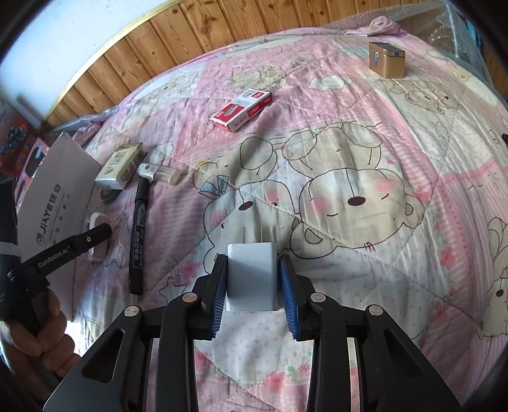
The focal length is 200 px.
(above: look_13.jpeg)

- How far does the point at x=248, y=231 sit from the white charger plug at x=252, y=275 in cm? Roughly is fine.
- roughly 4 cm
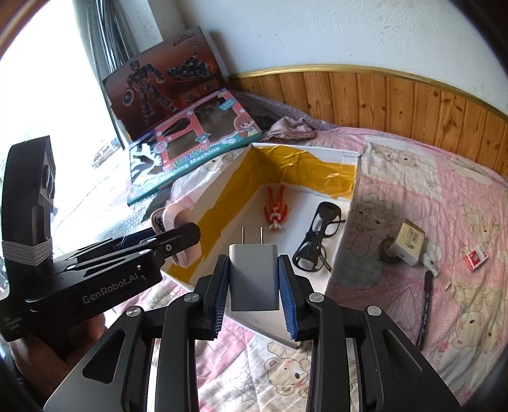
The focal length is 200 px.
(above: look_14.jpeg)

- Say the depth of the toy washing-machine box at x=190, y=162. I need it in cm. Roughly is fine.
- roughly 56 cm
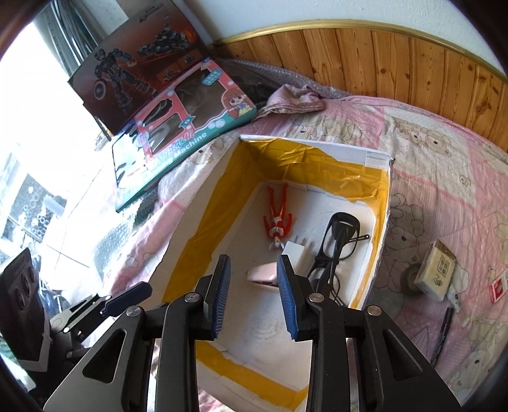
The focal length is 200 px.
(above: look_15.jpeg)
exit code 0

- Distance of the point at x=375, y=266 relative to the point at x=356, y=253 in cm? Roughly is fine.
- roughly 13 cm
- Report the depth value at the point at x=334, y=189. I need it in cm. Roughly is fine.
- roughly 29 cm
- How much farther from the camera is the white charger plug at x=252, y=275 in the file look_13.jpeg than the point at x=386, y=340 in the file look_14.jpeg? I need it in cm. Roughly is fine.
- 6 cm
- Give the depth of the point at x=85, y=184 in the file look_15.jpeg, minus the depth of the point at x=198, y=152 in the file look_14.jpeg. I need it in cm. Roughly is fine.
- 255 cm
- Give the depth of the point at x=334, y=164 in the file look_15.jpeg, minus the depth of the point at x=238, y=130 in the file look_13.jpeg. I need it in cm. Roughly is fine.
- 4 cm
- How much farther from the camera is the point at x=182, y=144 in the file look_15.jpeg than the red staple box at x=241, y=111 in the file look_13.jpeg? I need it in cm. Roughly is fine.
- 26 cm
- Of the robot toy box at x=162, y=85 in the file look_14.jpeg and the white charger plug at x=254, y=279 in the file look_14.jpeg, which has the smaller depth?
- the white charger plug
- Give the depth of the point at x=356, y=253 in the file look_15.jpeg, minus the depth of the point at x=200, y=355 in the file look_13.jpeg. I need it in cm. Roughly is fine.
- 14 cm
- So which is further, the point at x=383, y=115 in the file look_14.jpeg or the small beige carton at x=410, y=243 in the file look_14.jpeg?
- the point at x=383, y=115 in the file look_14.jpeg
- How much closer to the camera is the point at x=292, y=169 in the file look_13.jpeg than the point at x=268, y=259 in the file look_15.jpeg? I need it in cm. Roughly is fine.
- 14 cm
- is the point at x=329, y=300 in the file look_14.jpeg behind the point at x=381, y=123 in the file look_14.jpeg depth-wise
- no
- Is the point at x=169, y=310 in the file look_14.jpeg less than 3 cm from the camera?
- no
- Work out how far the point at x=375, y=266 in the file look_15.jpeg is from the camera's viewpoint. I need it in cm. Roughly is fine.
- roughly 13 cm
